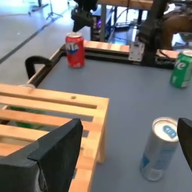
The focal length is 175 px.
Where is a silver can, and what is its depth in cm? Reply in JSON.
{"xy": [158, 149], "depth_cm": 29.0}
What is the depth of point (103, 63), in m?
0.74
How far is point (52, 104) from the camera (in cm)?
26.5
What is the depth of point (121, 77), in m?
0.66
